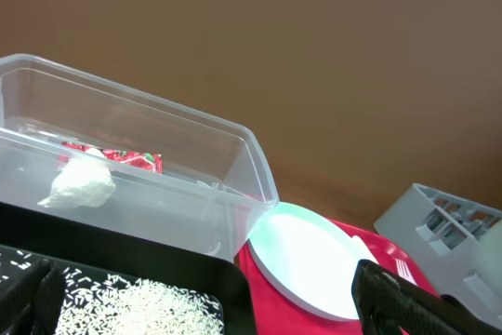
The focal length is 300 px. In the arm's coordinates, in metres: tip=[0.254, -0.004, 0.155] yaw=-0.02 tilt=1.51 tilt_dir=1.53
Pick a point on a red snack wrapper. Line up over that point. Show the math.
Red snack wrapper: at (147, 161)
Going straight down, the gripper lands: below the picture
Offset right in the picture ~ -0.037 m
Offset up in the picture ~ 0.304 m
Picture right, in the arm's axes = (cos(yaw), sin(yaw)) = (cos(-0.02), sin(-0.02)) = (1.000, -0.020)
Picture up, in the arm's axes = (-sin(yaw), cos(yaw)) = (0.020, 1.000)
Move = offset right * picture right + offset up * picture up = -0.037 * (1.000, -0.020) + 0.304 * (0.020, 1.000) = (-0.031, 0.305) m
Target = tip + move = (0.254, -0.004) + (-0.031, 0.305) = (0.223, 0.301) m
Distance to move = sqrt((-0.031)**2 + 0.305**2) = 0.307 m
Lined up to begin with (within 0.02 m)? 0.307 >= 0.02, so no
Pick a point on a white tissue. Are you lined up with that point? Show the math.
White tissue: at (83, 186)
Going straight down, the gripper lands: below the picture
Offset right in the picture ~ -0.077 m
Offset up in the picture ~ 0.149 m
Picture right, in the arm's axes = (cos(yaw), sin(yaw)) = (cos(-0.02), sin(-0.02)) = (1.000, -0.020)
Picture up, in the arm's axes = (-sin(yaw), cos(yaw)) = (0.020, 1.000)
Move = offset right * picture right + offset up * picture up = -0.077 * (1.000, -0.020) + 0.149 * (0.020, 1.000) = (-0.074, 0.151) m
Target = tip + move = (0.254, -0.004) + (-0.074, 0.151) = (0.180, 0.147) m
Distance to move = sqrt((-0.074)**2 + 0.151**2) = 0.168 m
Lined up (within 0.02 m)? 0.168 >= 0.02, so no
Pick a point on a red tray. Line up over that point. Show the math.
Red tray: at (281, 319)
Going straight down, the gripper lands: below the picture
Offset right in the picture ~ 0.140 m
Offset up in the picture ~ 0.120 m
Picture right, in the arm's axes = (cos(yaw), sin(yaw)) = (cos(-0.02), sin(-0.02)) = (1.000, -0.020)
Picture up, in the arm's axes = (-sin(yaw), cos(yaw)) = (0.020, 1.000)
Move = offset right * picture right + offset up * picture up = 0.140 * (1.000, -0.020) + 0.120 * (0.020, 1.000) = (0.142, 0.117) m
Target = tip + move = (0.254, -0.004) + (0.142, 0.117) = (0.396, 0.113) m
Distance to move = sqrt(0.142**2 + 0.117**2) = 0.184 m
Lined up to begin with (within 0.02 m)? 0.184 >= 0.02, so no
